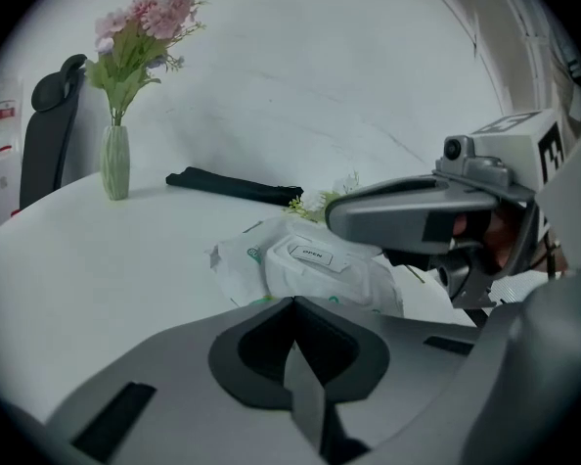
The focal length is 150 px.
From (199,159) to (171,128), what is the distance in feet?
0.41

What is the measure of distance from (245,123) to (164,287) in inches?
16.37

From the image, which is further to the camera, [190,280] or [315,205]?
[315,205]

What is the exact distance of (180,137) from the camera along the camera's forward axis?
318 millimetres

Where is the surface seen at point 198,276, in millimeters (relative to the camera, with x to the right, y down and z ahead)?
(-92, 44, 132)

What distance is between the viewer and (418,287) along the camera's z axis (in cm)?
23.2

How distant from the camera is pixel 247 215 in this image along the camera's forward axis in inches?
10.75

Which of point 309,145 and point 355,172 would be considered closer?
point 309,145

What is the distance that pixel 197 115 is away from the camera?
0.973ft

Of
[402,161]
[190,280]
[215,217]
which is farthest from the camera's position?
[402,161]

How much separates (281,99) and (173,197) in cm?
36.5

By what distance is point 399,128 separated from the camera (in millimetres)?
393

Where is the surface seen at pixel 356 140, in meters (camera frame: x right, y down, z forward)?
(0.215, -0.300, 0.406)

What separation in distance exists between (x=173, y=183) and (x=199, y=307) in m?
0.32

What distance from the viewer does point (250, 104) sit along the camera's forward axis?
1.022 feet

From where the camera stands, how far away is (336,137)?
395mm

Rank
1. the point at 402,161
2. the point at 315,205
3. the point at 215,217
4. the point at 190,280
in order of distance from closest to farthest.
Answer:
the point at 190,280 → the point at 215,217 → the point at 315,205 → the point at 402,161

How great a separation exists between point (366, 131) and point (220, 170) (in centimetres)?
48.2

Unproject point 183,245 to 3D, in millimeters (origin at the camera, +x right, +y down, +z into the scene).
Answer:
(-131, 17, 159)

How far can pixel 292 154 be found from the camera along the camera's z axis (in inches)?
16.02

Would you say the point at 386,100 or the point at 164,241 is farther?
the point at 386,100

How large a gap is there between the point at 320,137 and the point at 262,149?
0.18 m

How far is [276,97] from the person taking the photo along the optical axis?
0.31 metres
